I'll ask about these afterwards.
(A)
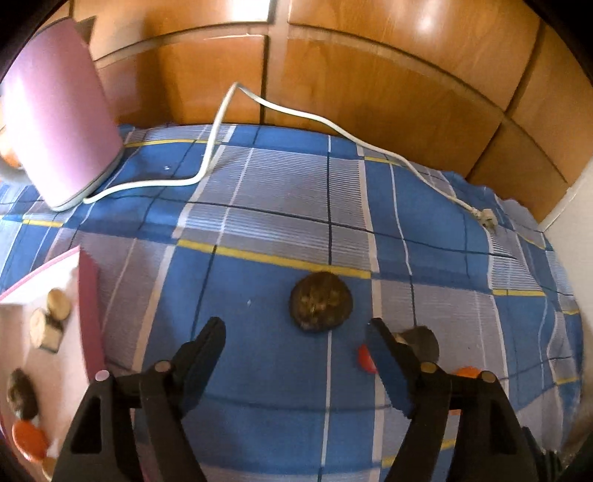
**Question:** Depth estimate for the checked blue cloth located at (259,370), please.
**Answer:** 133 mm

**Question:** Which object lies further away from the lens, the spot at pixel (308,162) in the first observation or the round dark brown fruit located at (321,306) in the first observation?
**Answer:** The spot at pixel (308,162) in the first observation

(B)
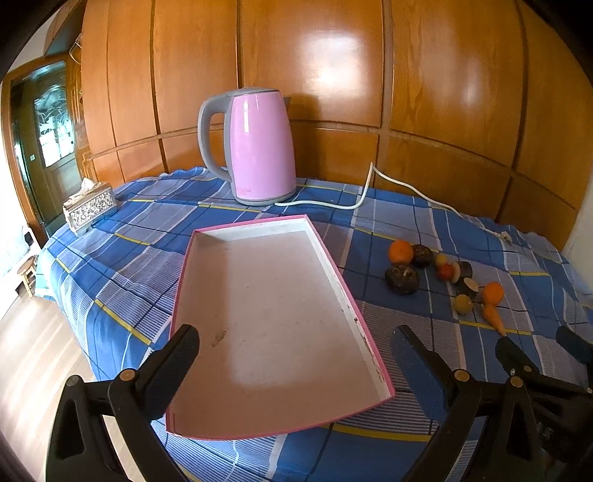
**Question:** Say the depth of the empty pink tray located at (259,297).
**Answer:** 266 mm

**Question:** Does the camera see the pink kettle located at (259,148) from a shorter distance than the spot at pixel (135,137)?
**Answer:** Yes

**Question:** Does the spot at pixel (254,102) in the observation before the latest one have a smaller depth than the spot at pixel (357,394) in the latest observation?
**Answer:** No

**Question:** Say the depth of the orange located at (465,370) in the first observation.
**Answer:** 122 mm

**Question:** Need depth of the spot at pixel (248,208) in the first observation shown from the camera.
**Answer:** 200 mm

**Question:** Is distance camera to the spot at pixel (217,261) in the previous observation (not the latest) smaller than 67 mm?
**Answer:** No

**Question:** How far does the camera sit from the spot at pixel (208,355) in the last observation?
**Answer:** 203 mm

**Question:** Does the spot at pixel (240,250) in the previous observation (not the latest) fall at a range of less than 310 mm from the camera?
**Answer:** Yes

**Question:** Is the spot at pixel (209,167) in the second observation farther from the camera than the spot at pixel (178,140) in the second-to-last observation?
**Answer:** Yes

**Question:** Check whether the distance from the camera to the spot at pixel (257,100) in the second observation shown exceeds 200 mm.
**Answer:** Yes

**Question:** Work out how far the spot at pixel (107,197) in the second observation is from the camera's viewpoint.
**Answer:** 472 mm

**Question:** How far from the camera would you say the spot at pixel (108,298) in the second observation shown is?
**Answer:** 258 mm

